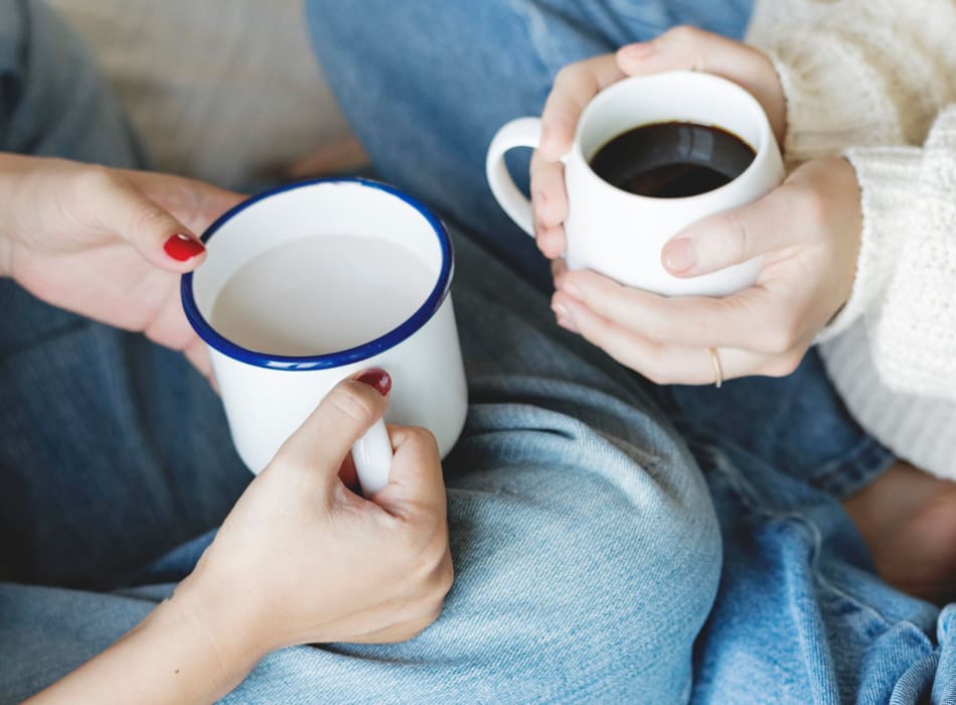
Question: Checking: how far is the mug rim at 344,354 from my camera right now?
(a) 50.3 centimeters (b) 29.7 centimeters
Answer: a

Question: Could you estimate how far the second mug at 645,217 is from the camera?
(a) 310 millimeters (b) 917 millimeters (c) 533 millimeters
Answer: c

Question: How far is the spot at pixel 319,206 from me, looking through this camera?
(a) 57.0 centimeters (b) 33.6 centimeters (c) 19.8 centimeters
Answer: a

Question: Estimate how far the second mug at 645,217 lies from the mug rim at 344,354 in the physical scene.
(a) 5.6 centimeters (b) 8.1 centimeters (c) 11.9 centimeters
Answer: c

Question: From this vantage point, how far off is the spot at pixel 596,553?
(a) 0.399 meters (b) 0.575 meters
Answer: b

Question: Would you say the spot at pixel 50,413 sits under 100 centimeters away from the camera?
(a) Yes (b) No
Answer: a

